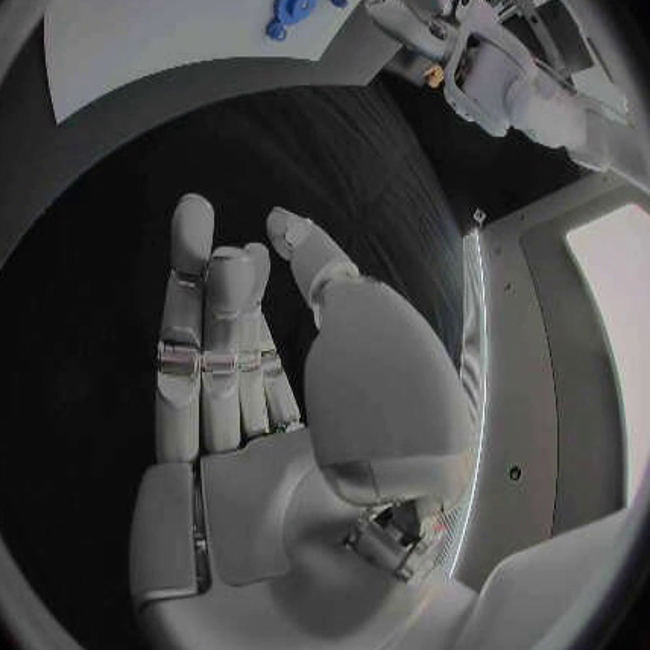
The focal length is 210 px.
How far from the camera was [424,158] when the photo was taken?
1.98 metres

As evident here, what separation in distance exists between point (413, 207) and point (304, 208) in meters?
1.08

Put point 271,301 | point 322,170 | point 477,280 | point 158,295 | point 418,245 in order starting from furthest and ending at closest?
1. point 477,280
2. point 418,245
3. point 322,170
4. point 271,301
5. point 158,295

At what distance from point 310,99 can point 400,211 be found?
0.77m

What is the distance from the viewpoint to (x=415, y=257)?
1226mm

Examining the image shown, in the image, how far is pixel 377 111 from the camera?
1.39m

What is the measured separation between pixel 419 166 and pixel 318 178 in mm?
1638

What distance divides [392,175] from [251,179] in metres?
1.10

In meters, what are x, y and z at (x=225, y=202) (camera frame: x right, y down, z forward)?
(-0.289, -0.288, 0.514)

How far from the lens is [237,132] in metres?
0.56

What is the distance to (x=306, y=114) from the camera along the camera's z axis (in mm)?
802

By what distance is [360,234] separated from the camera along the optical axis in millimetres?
892

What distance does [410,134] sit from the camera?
1869 millimetres

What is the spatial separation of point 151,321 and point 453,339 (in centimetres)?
180.2

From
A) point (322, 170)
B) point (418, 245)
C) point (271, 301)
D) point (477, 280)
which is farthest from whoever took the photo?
point (477, 280)

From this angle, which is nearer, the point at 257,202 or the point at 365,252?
the point at 257,202

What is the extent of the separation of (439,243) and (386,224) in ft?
2.97

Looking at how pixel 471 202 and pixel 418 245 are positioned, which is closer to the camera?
pixel 418 245

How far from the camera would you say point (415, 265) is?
120.2cm

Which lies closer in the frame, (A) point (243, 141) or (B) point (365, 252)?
(A) point (243, 141)

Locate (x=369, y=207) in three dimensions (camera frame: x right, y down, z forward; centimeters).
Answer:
(23.9, -48.2, 98.3)

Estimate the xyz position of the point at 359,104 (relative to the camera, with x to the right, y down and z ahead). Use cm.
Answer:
(30.0, -133.8, 120.4)

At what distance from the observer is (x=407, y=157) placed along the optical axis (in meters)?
1.57
